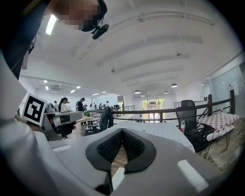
Is it the case that the point at [145, 128] is closer to the camera than the point at [148, 73]? (Y/N)
Y.
Please estimate how far the point at [148, 73] lies from the railing located at [164, 112].
3.76 m.
depth from camera for the railing located at [164, 112]
1.07 m.
How far apart, point to point, are the point at [173, 111] and the point at [169, 62]?
3.50 m.
How far is the point at [93, 67] from me, looking through this camera?
2.76 m.
Figure out whether the point at [169, 62] or the point at [173, 111] is nearer the camera.
The point at [173, 111].
please estimate depth for the point at [76, 79]
2.03 m.
